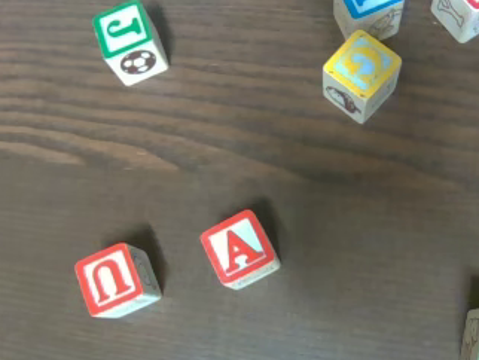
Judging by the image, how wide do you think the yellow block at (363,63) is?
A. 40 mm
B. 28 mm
B

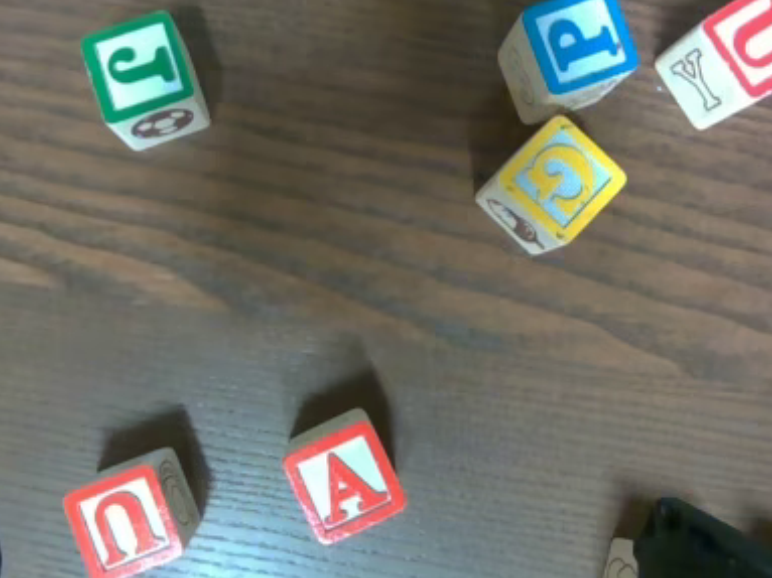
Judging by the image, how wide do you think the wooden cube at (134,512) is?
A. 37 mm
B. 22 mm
A

